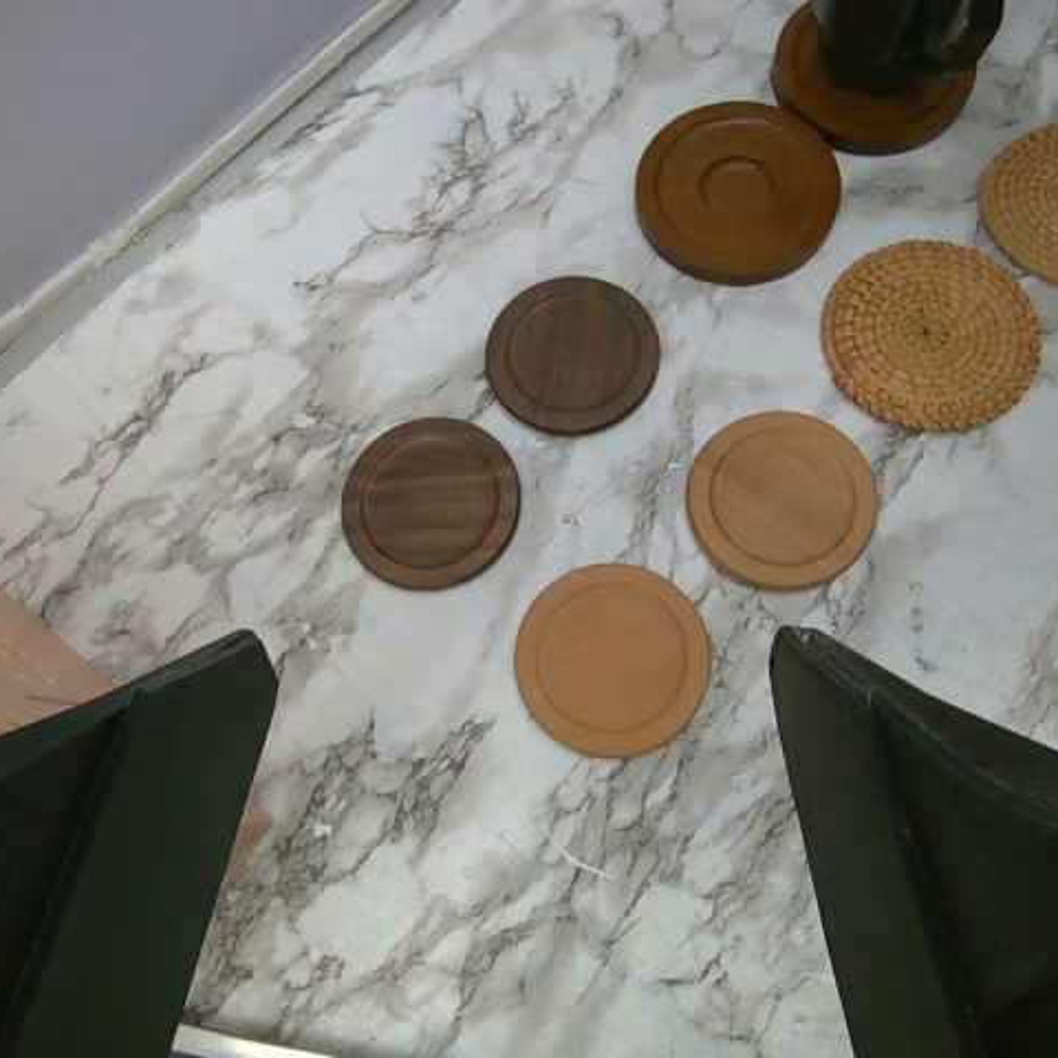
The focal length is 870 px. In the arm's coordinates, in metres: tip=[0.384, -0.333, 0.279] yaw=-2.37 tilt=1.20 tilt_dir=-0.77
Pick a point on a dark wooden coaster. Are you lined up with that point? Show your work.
Dark wooden coaster: pixel (433, 486)
Spot straight below the gripper: (586, 764)
Gap right in the image ≈ -0.074 m
Gap up in the image ≈ 0.135 m
Image right, in the arm's axes = (cos(yaw), sin(yaw)) = (cos(-2.37), sin(-2.37)) = (-0.717, -0.697)
Image up, in the arm's axes = (-sin(yaw), cos(yaw)) = (0.697, -0.717)
Move = gap right · image right + gap up · image up = -0.074 · (-0.717, -0.697) + 0.135 · (0.697, -0.717) = (0.147, -0.045) m
Goal = tip + move = (0.384, -0.333) + (0.147, -0.045) = (0.531, -0.378) m
Length of the move = √(0.147² + (-0.045)²) = 0.154 m
Lined up (within 0.02 m)? 0.154 ≥ 0.02, so no
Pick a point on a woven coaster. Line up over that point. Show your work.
Woven coaster: pixel (933, 342)
Spot straight below the gripper: (586, 764)
Gap right in the image ≈ 0.179 m
Gap up in the image ≈ 0.201 m
Image right, in the arm's axes = (cos(yaw), sin(yaw)) = (cos(-2.37), sin(-2.37)) = (-0.717, -0.697)
Image up, in the arm's axes = (-sin(yaw), cos(yaw)) = (0.697, -0.717)
Move = gap right · image right + gap up · image up = 0.179 · (-0.717, -0.697) + 0.201 · (0.697, -0.717) = (0.012, -0.269) m
Goal = tip + move = (0.384, -0.333) + (0.012, -0.269) = (0.396, -0.602) m
Length of the move = √(0.012² + (-0.269)²) = 0.269 m
Already lined up (within 0.02 m)? 0.269 ≥ 0.02, so no
